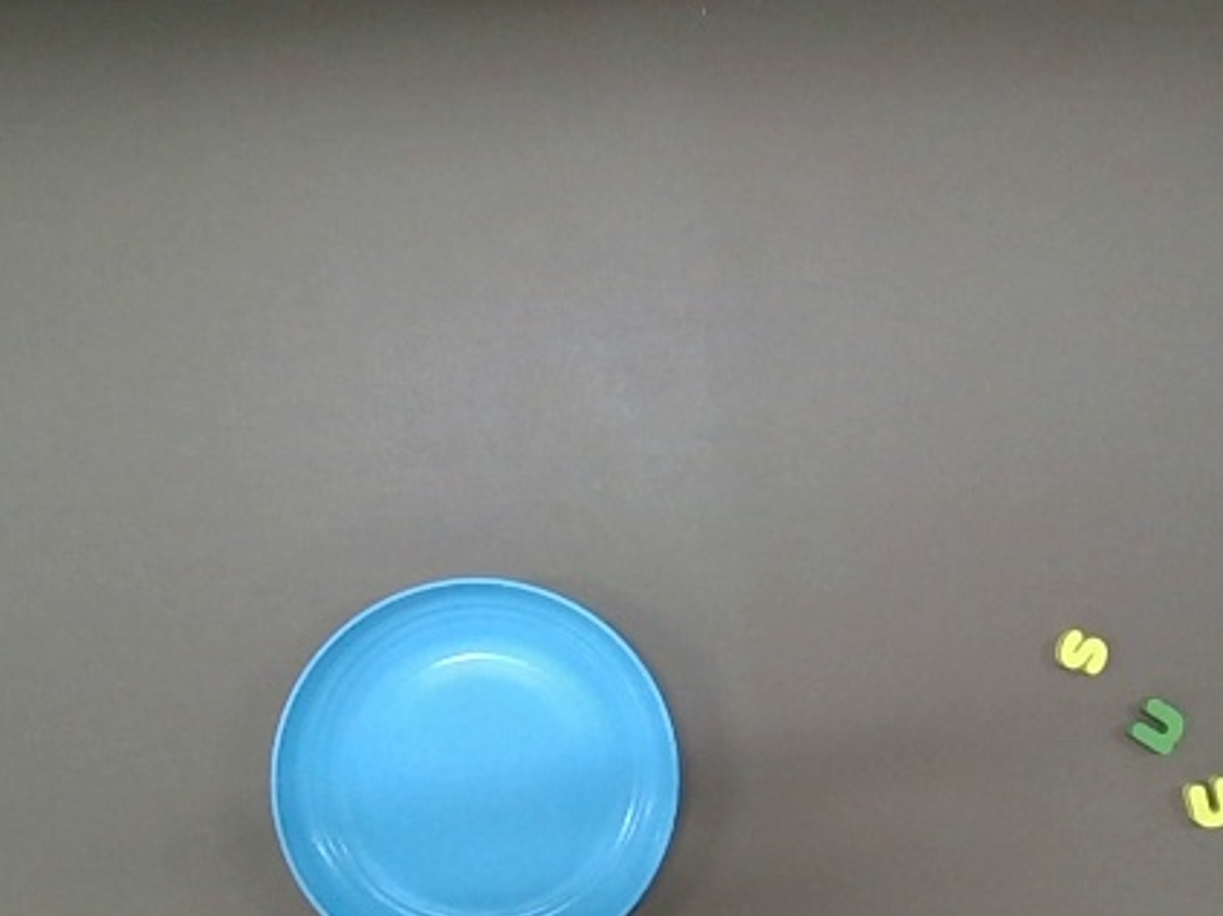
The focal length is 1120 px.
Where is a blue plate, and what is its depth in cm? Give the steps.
Position in the image: (475, 752)
Edge pixels: (273, 780), (677, 780)
Span in the image = 677 - 273 = 404 px
True span ≈ 19.8 cm
Distance = focal length × true span / span in the image = 1120 × 19.8 / 404 = 54.9 cm
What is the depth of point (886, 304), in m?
0.581
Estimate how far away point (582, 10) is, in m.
0.579
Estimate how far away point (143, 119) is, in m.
0.570
